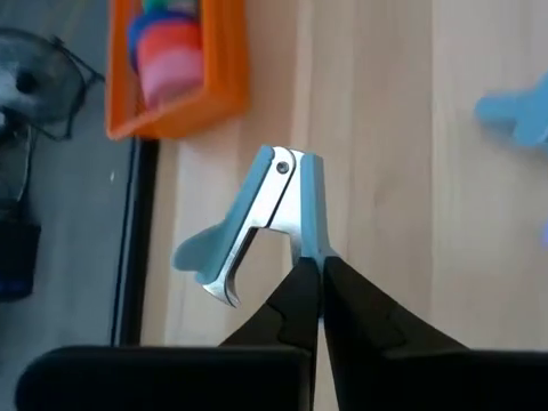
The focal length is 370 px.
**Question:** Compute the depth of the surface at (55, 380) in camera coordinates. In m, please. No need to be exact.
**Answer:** 0.04 meters.

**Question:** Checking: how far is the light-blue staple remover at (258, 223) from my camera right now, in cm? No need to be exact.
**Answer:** 12 centimeters.

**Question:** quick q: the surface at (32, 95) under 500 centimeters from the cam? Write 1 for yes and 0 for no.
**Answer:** 1

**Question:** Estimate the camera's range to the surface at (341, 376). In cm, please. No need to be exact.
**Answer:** 8 centimeters.

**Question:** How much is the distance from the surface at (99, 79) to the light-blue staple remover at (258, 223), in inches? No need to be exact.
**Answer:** 95 inches.

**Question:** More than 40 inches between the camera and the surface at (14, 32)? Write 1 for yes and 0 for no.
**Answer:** 1

